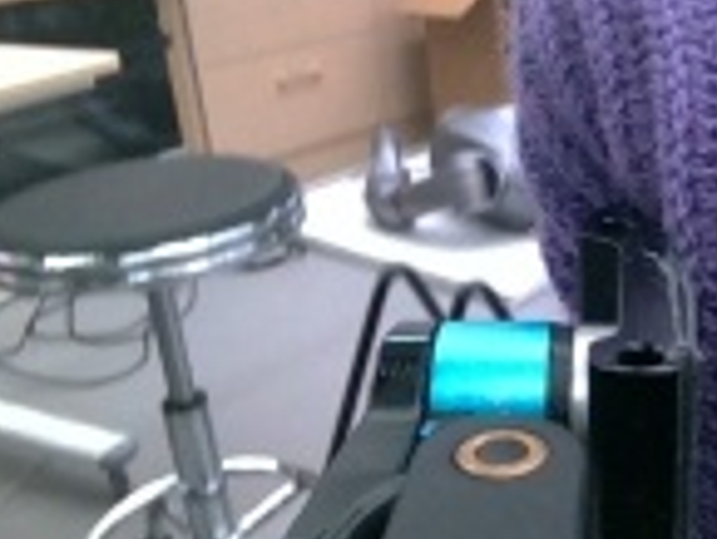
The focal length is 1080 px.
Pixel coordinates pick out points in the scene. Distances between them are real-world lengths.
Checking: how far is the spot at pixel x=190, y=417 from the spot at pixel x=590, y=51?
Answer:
1.17 metres
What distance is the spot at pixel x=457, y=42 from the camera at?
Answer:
2.99 metres
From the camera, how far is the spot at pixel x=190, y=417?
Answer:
1.24 metres
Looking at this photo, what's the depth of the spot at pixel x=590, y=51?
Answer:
0.10 metres
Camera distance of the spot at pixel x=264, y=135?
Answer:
2.96 metres
